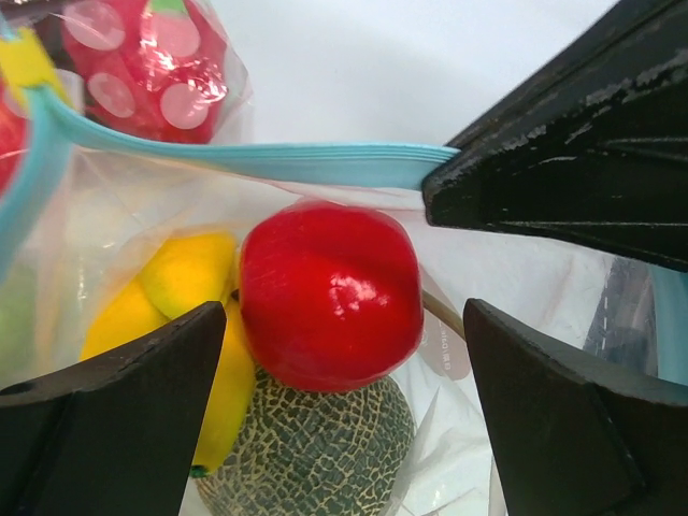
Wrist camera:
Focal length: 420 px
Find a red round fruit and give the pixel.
<328, 296>
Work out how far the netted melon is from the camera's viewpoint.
Estimated at 18.1 centimetres.
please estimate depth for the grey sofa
No grey sofa in view, so I can't say.
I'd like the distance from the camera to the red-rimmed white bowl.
I'd need a view that shows the red-rimmed white bowl, and this one doesn't.
